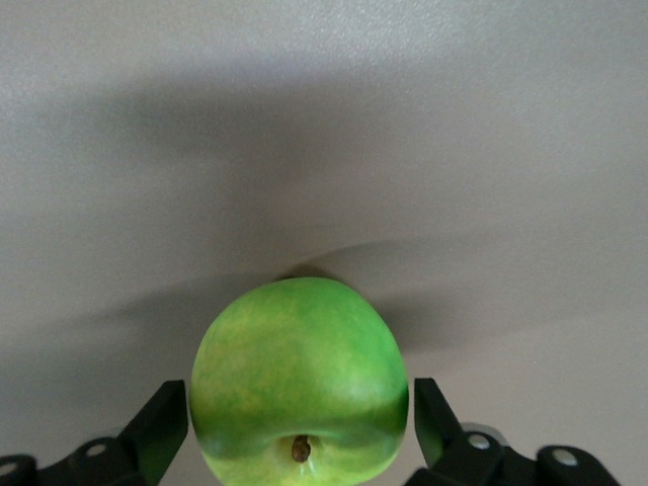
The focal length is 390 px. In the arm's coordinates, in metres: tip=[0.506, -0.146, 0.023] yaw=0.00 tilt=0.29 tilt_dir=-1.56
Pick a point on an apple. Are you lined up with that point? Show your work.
Apple: at (300, 376)
Where the gripper would land: (300, 387)
Gap right in the picture ~ 0.002 m
Gap up in the picture ~ 0.032 m
Picture right, in the arm's axes = (cos(yaw), sin(yaw)) = (cos(0.00), sin(0.00)) = (1.000, 0.000)
Picture up, in the arm's axes = (-sin(yaw), cos(yaw)) = (0.000, 1.000)
Move = gap right * picture right + gap up * picture up = 0.002 * (1.000, 0.000) + 0.032 * (0.000, 1.000) = (0.002, 0.032) m
Goal = tip + move = (0.506, -0.146) + (0.002, 0.032) = (0.508, -0.114) m
Length of the move = sqrt(0.002**2 + 0.032**2) = 0.032 m
Lined up (within 0.02 m)? 0.032 >= 0.02, so no
